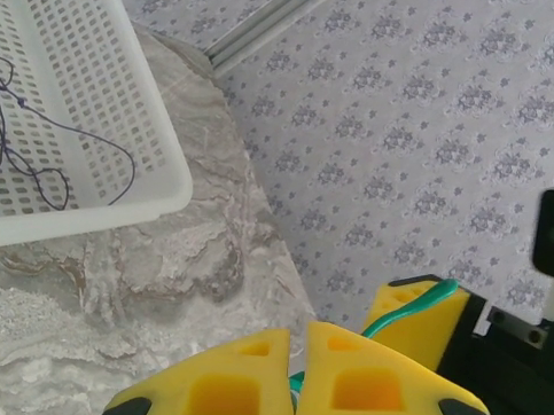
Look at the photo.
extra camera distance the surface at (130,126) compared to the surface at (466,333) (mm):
217
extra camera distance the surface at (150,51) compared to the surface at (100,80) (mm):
213
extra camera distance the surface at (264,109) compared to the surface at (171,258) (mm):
319
